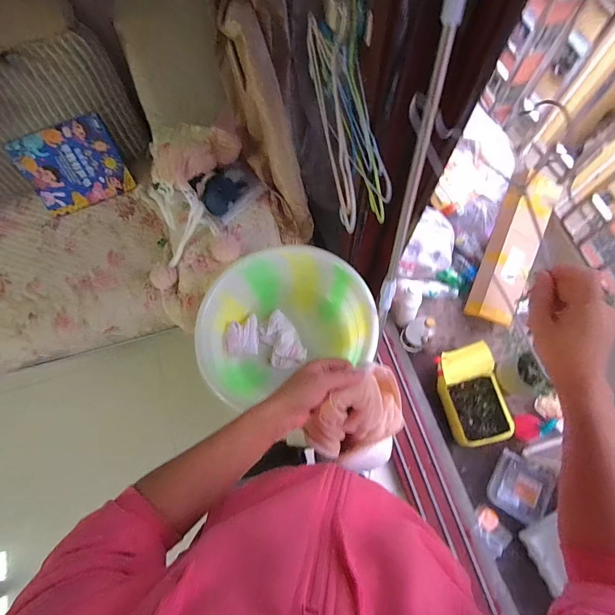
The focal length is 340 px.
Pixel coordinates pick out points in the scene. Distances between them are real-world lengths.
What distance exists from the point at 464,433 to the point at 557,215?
1.004m

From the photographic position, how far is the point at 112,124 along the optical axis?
114.6 centimetres

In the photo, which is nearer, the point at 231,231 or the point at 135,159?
the point at 231,231

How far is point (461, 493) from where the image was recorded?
3.957ft

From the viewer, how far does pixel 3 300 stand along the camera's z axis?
1066 millimetres

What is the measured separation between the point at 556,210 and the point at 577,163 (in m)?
0.188

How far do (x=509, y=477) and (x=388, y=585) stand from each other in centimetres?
126.5

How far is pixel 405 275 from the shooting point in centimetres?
144.3

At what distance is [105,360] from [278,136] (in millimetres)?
1223

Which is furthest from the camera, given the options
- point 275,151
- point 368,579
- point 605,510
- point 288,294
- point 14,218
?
point 14,218

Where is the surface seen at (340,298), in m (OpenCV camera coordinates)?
(0.098, -0.026, 0.992)

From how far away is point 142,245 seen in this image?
1087 mm

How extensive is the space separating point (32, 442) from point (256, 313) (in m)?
1.320

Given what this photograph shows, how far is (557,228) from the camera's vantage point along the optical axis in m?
1.445

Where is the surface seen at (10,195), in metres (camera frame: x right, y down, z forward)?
(-1.047, -0.394, 1.184)

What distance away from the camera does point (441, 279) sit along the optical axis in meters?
1.486

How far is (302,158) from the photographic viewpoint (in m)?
1.379

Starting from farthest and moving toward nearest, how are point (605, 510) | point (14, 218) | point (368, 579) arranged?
1. point (14, 218)
2. point (605, 510)
3. point (368, 579)

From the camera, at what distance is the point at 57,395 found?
1.475 m

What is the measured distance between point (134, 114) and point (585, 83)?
63.47 inches

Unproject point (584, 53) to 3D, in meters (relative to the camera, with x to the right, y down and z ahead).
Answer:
(0.963, -0.883, 1.167)

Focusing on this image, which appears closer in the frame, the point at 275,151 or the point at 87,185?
the point at 275,151

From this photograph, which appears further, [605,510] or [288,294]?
[288,294]
